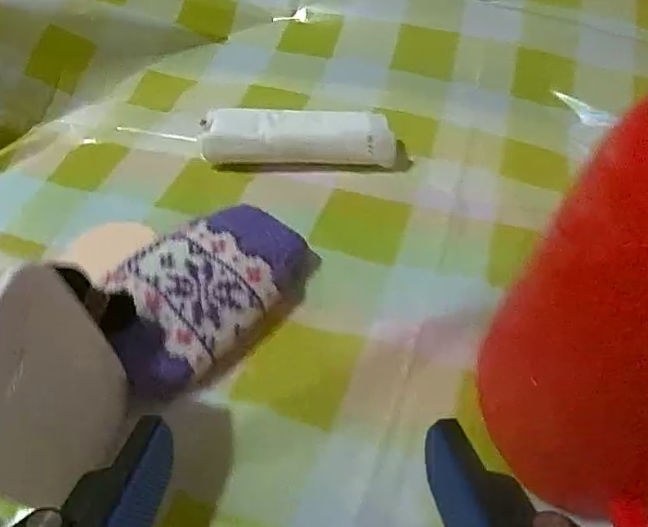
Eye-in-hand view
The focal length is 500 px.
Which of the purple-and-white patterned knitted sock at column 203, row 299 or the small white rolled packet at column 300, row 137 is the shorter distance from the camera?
The purple-and-white patterned knitted sock

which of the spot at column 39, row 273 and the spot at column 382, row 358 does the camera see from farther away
The spot at column 382, row 358

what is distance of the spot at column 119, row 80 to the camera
17.2 inches

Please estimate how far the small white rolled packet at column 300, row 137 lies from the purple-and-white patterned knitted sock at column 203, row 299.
5.7 inches

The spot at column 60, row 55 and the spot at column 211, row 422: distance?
14.7 inches

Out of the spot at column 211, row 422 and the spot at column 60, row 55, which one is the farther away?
The spot at column 60, row 55

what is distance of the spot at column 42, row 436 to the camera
6.4 inches

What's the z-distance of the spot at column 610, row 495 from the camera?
6.7 inches

